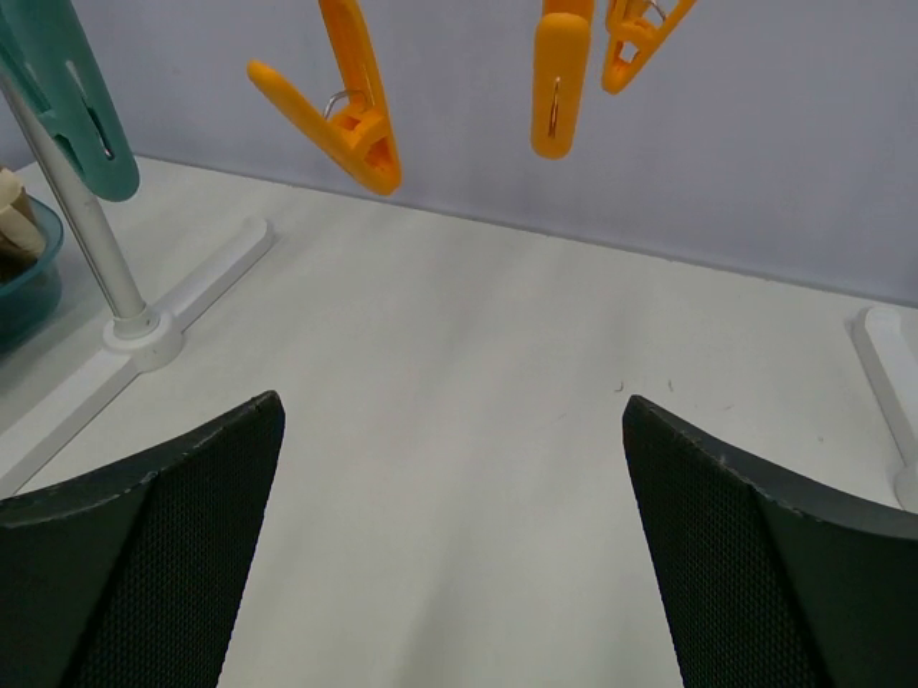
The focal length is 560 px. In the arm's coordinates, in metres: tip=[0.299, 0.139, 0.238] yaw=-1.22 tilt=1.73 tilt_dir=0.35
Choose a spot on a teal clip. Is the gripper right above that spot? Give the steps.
Teal clip: at (46, 53)
Where the gripper would land: below the image
Gap right in the image ≈ -0.109 m
Gap up in the image ≈ 0.065 m
Image right, in the arm's axes = (cos(yaw), sin(yaw)) = (cos(-1.22), sin(-1.22)) = (0.344, -0.939)
Image up, in the arm's axes = (-sin(yaw), cos(yaw)) = (0.939, 0.344)
Move = gap right × image right + gap up × image up = -0.109 × (0.344, -0.939) + 0.065 × (0.939, 0.344) = (0.024, 0.125) m
Goal = tip + move = (0.299, 0.139) + (0.024, 0.125) = (0.323, 0.264) m
Distance to move = √(0.024² + 0.125²) = 0.127 m
Lined up (within 0.02 m)? 0.127 ≥ 0.02, so no
